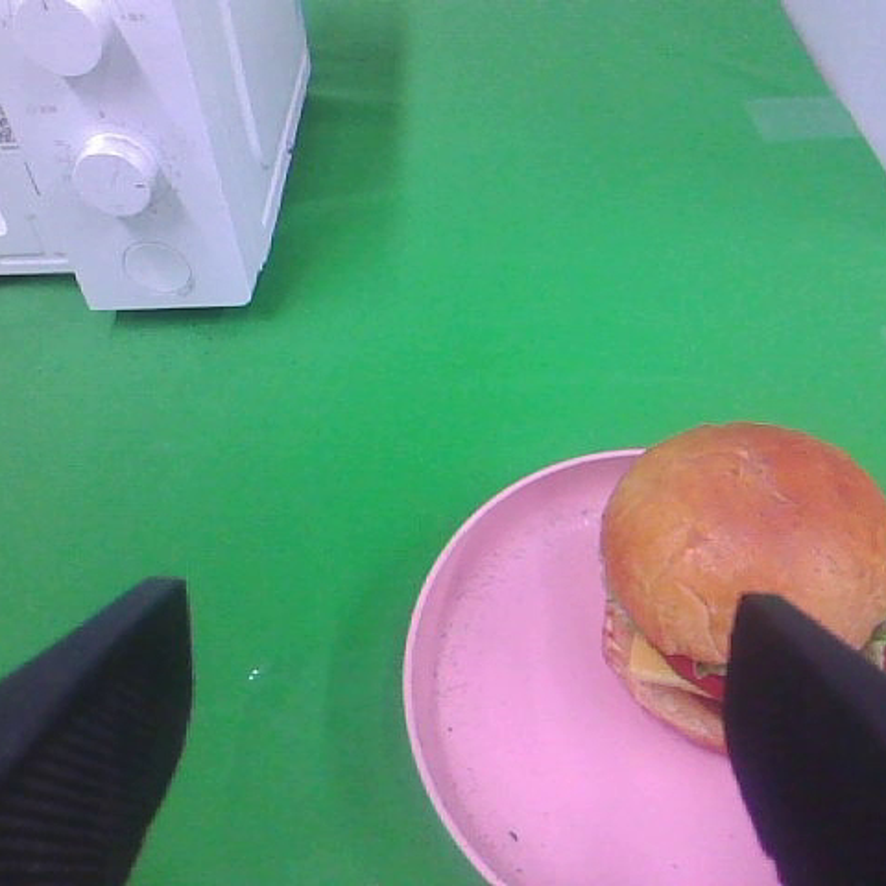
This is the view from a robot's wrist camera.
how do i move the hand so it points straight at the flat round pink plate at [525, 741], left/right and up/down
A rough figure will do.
right: 1 inch and down: 7 inches

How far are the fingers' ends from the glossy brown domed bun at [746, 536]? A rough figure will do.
8 inches

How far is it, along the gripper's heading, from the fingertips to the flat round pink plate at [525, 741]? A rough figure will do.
7 inches

